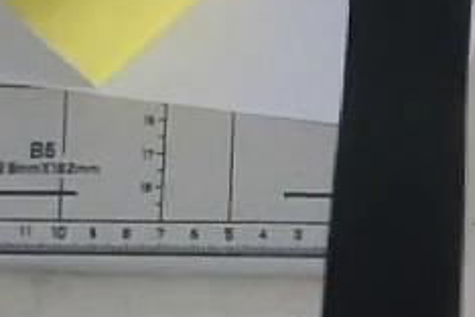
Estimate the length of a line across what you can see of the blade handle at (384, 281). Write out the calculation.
Actual span: about 1.8 cm
Edges: (325, 278), (459, 285)
Span in pixels = sqrt((459 - 325)^2 + (285 - 278)^2) = 134 px
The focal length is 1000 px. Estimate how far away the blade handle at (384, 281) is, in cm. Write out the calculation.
Depth = focal length * actual span / span in pixels = 1000 * 1.8 / 134 = 13.4 cm
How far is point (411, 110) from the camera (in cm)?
14.3
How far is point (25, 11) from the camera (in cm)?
24.1
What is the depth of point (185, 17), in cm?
29.9
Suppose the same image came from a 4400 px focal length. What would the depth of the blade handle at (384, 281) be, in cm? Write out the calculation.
Depth = focal length * actual span / span in pixels = 4400 * 1.8 / 134 = 59.1 cm
